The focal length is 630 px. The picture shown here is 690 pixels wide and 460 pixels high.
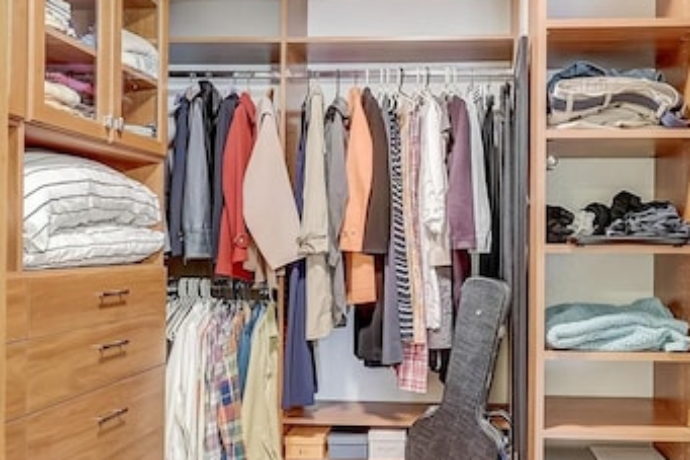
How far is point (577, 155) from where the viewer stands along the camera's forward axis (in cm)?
166

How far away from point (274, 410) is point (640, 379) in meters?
1.40

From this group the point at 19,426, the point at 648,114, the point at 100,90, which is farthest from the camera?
the point at 100,90

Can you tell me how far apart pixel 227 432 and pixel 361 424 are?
1.64 ft

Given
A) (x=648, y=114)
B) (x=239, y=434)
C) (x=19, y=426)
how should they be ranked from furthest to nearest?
1. (x=239, y=434)
2. (x=19, y=426)
3. (x=648, y=114)

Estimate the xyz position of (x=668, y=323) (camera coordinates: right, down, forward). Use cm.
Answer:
(76, 22, 137)

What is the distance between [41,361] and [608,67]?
171 centimetres

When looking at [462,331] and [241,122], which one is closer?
[462,331]

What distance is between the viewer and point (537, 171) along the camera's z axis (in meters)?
1.45

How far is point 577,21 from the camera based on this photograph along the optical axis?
1399 mm

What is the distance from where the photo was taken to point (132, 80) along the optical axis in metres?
2.27

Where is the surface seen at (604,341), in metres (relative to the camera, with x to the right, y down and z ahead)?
(0.61, 0.26, 1.40)

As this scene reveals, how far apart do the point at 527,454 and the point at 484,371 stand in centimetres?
48

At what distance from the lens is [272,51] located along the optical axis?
2.73 meters

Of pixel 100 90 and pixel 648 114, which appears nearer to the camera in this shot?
pixel 648 114

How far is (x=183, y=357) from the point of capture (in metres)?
2.49

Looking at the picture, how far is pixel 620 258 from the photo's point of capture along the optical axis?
1690mm

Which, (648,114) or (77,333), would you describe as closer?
(648,114)

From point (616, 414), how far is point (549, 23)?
984mm

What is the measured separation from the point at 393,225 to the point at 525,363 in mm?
853

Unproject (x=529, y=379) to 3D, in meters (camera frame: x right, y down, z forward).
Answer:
(0.49, 0.39, 1.59)

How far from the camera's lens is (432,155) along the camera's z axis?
2293 millimetres

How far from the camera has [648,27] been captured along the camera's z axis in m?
1.36
